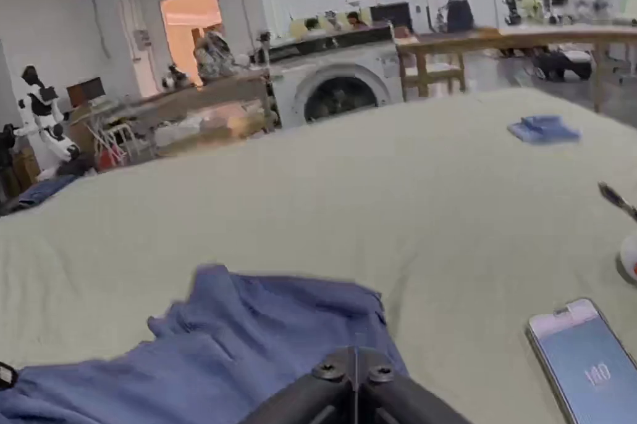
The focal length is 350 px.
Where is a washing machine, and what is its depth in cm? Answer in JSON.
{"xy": [328, 75], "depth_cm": 154.6}
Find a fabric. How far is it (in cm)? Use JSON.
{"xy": [472, 230], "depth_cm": 43.8}
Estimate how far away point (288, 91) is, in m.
1.568
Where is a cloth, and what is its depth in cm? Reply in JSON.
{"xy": [151, 408], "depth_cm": 26.1}
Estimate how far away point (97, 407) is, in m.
0.257
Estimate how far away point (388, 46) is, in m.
1.498
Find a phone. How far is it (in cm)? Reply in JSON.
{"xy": [616, 418], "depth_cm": 17.6}
